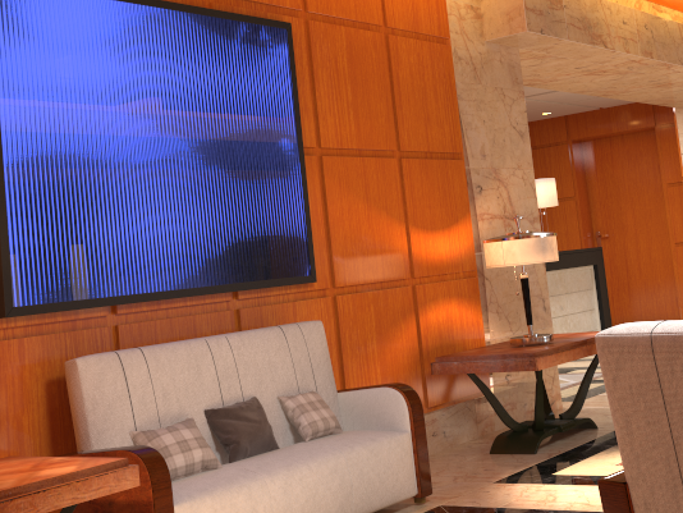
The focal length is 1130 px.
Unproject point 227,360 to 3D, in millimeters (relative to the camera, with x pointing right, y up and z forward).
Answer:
(-527, -473, 5336)

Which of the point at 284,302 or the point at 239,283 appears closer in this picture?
the point at 239,283

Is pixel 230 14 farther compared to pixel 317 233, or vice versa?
pixel 317 233

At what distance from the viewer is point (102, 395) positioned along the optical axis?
15.6 ft

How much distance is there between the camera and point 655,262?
51.4 ft

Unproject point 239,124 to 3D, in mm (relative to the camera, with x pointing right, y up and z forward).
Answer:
(-528, 685, 5875)

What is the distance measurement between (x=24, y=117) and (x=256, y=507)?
1.89 m

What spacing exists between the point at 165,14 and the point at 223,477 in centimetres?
225

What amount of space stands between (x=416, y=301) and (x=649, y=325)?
4.35 metres

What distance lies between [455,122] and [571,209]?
28.5 ft

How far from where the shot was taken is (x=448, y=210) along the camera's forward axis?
24.5 feet

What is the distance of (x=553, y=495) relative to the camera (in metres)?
5.55

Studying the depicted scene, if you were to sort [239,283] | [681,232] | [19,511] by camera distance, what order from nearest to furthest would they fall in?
1. [19,511]
2. [239,283]
3. [681,232]

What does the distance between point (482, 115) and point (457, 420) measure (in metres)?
2.17

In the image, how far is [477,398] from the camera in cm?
763

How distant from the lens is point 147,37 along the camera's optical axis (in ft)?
17.8

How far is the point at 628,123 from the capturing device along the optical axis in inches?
605

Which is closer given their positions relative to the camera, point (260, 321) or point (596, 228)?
point (260, 321)

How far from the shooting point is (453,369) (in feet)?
22.2

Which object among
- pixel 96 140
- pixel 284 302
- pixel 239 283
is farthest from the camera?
pixel 284 302

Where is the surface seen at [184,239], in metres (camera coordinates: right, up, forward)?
(-0.75, 0.08, 5.50)

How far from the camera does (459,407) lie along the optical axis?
7.45m

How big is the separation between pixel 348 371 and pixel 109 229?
1.89m
